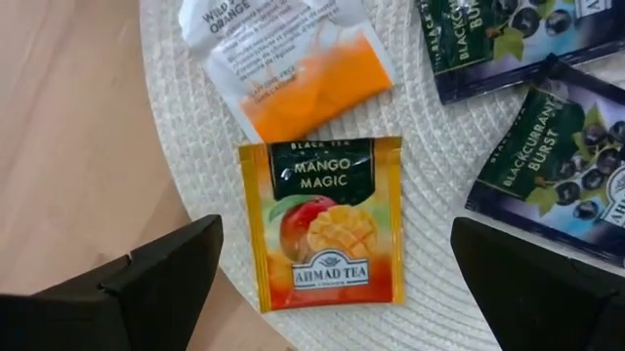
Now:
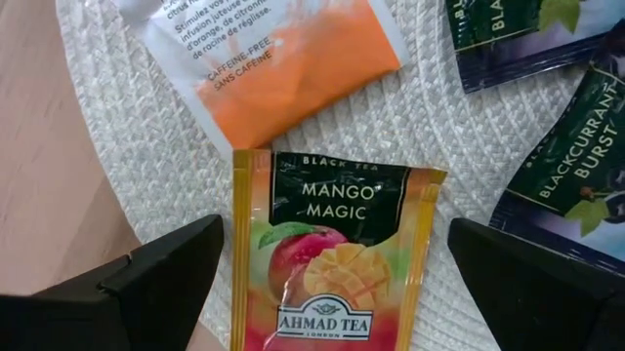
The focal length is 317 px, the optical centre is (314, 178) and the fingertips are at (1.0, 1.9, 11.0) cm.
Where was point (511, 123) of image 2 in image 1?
[477, 128]
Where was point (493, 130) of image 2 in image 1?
[464, 133]
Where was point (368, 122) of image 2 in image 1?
[368, 127]
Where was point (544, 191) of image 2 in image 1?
[506, 181]
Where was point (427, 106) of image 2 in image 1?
[412, 115]
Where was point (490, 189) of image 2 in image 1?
[464, 179]
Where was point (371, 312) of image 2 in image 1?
[366, 259]
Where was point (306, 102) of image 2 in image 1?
[321, 112]
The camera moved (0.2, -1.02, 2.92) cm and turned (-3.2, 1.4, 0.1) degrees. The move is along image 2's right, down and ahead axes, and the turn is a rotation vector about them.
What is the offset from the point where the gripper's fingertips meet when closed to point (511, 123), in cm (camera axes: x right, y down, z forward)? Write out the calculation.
Same point in image 1: (477, 128)
Lens distortion: small
Without the rotation = (477, 128) rotated by (3.2, -1.4, -0.1) degrees = (469, 110)
Shift in x = 469 - 511 = -42 px
Pixels from centre = 469 - 314 = 155 px
Depth = (focal length · move right - pixels from centre · move ahead) / shift = (317 · 0.2 - 155 · 2.92) / (-42) = (63.4 - 452.6) / (-42) = -389.2 / (-42) = 9.3 cm
Right of the camera = (x - centre x) · depth / focal length = (511 - 314) · 9.3 / 317 = 5.8 cm
Down from the camera = (y - centre y) · depth / focal length = (123 - 178) · 9.3 / 317 = -1.6 cm
Offset = (right, down, depth) - fingertips = (5.8, -1.6, 9.3) - (1.0, 1.9, 11.0) = (4.8, -3.5, -1.7) cm
Between the fingers? no
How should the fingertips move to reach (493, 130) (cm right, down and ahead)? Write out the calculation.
Same point in image 1: (464, 133)
Lens distortion: small
Without the rotation = (464, 133) rotated by (3.2, -1.4, -0.1) degrees = (456, 115)
Shift in x = 456 - 493 = -37 px
Pixels from centre = 456 - 314 = 142 px
Depth = (focal length · move right - pixels from centre · move ahead) / shift = (317 · 0.2 - 142 · 2.92) / (-37) = (63.4 - 414.64) / (-37) = -351.24 / (-37) = 9.5 cm
Right of the camera = (x - centre x) · depth / focal length = (493 - 314) · 9.5 / 317 = 5.4 cm
Down from the camera = (y - centre y) · depth / focal length = (130 - 178) · 9.5 / 317 = -1.4 cm
Offset = (right, down, depth) - fingertips = (5.4, -1.4, 9.5) - (1.0, 1.9, 11.0) = (4.4, -3.3, -1.5) cm
Between the fingers? no
